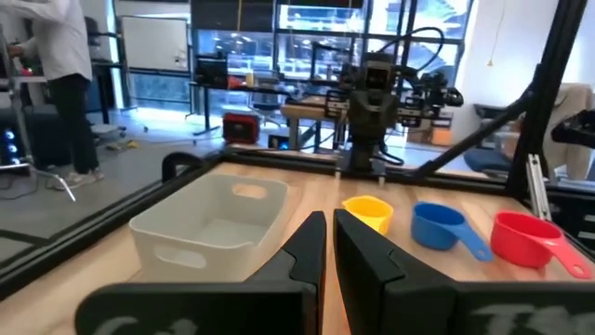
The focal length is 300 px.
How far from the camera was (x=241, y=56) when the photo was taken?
4615 mm

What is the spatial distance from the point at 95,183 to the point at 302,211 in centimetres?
298.4

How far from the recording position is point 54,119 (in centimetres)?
284.7

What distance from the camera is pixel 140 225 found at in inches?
13.25

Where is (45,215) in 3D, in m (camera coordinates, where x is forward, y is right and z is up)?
(2.231, -1.913, -0.335)

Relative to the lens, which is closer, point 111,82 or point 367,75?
point 367,75

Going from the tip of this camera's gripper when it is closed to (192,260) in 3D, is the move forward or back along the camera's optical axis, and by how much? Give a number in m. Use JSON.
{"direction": "forward", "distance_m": 0.203}

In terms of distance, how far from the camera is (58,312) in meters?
0.293

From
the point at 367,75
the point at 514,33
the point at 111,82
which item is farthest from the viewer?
the point at 111,82

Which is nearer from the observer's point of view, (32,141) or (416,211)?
(416,211)

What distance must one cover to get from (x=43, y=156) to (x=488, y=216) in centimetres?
363.2

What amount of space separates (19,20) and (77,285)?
3.471m

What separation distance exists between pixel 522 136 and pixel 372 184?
0.358 meters

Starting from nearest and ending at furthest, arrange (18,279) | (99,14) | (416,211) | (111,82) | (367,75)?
(18,279)
(416,211)
(367,75)
(99,14)
(111,82)

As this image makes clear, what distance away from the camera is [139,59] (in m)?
4.871

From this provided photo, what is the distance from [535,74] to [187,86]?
500.0 centimetres

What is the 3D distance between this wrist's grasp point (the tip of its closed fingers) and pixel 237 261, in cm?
22.5

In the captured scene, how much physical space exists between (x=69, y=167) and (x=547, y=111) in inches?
145.59

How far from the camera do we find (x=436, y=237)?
17.52 inches

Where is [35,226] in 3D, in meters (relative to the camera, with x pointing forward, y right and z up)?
(2.077, -1.845, -0.389)

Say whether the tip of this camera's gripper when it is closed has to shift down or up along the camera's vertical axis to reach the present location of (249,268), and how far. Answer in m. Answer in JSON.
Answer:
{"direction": "down", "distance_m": 0.089}

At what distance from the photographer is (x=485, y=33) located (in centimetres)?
411.7

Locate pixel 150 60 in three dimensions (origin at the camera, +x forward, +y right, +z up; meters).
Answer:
(4.854, -2.439, 1.797)

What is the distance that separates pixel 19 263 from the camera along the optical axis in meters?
0.338

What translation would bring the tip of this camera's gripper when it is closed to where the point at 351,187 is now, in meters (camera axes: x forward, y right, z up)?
(0.568, 0.106, -0.019)

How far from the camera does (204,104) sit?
477.1 centimetres
